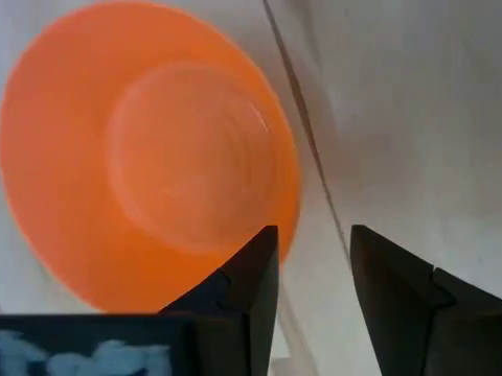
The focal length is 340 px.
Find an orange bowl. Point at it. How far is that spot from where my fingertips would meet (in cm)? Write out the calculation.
Where the fingertips would meet: at (322, 244), depth ≈ 10.9 cm
Orange bowl: at (149, 163), depth ≈ 16.6 cm
Ahead = object depth - fingertip depth = 16.6 - 10.9 = 5.7 cm
Right of the fingertips ≈ -7.9 cm
Down from the fingertips ≈ -3.0 cm
Total distance = √(ahead² + right² + down²) = √(5.7² + (-7.9)² + (-3.0)²) = 10.2 cm
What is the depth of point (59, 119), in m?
0.145
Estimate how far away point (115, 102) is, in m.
0.157
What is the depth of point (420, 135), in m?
0.140
